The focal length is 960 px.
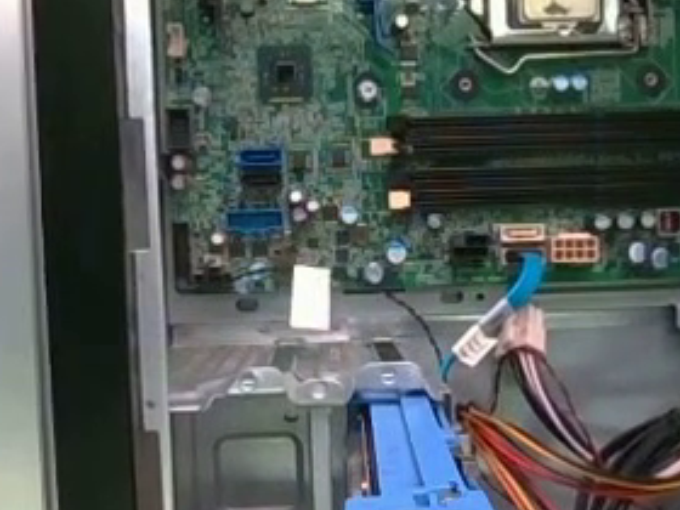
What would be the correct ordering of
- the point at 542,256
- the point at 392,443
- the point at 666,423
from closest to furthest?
the point at 392,443, the point at 666,423, the point at 542,256

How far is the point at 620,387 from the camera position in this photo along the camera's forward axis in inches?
15.96

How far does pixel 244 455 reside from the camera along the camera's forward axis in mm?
407

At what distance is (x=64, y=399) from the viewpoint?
0.761ft

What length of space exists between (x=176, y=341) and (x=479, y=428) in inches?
5.04

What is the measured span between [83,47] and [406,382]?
0.11 m

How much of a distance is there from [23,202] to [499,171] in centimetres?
19.9

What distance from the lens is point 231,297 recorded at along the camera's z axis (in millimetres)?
394

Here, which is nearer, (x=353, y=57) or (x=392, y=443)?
(x=392, y=443)

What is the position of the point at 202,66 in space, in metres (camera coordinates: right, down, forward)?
(-0.055, -0.076, 0.389)

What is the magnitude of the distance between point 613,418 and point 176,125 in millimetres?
219

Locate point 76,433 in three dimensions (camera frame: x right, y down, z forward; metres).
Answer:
(-0.064, 0.043, 0.232)

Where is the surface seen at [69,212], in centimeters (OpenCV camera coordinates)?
(-6.5, -1.0, 23.1)

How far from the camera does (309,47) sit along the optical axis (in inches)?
15.31

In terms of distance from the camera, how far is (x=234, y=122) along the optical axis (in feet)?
1.28

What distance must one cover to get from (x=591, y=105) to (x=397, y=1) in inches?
3.53

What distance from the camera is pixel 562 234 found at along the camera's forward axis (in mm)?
385

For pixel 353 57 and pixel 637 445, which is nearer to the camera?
pixel 637 445

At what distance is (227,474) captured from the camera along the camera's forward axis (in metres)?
0.41

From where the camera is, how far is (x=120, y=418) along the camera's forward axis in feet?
0.76

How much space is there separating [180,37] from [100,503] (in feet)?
0.70

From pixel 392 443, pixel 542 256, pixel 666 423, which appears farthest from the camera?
pixel 542 256

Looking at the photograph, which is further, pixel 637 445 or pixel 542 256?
pixel 542 256
